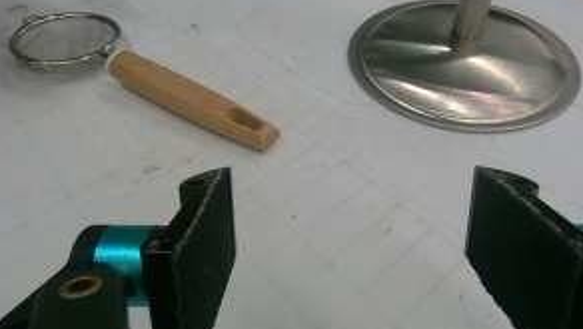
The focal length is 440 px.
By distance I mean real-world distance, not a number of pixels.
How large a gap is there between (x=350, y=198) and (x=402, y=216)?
0.087ft

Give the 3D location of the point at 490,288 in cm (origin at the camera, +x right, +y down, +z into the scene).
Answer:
(4.5, 2.8, 9.4)

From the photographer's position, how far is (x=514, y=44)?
280 millimetres

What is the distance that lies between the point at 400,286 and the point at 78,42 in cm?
28.4

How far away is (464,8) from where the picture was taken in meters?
0.263

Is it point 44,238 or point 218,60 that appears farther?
point 218,60

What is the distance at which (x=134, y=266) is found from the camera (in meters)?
0.073

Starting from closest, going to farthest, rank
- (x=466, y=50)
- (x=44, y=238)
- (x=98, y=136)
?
1. (x=44, y=238)
2. (x=98, y=136)
3. (x=466, y=50)

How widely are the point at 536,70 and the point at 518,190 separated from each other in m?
0.217

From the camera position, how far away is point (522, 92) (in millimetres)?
251

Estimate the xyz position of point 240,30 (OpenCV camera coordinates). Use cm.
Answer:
(-3.7, -9.8, 32.5)

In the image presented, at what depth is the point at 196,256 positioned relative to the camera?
0.255 feet

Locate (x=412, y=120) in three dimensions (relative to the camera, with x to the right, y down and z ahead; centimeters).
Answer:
(7.0, -2.5, 24.8)

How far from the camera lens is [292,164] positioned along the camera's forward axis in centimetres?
23.1

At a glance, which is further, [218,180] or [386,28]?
[386,28]

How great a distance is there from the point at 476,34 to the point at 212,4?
202 mm

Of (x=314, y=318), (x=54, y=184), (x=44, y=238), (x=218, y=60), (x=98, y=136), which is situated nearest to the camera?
(x=314, y=318)

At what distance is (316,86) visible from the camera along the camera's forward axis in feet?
0.902

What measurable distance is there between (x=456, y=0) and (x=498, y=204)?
0.290 metres

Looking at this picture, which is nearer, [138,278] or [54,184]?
[138,278]

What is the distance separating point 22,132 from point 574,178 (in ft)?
1.001

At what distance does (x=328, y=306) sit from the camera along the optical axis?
175 millimetres

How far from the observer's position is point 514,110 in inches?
9.54
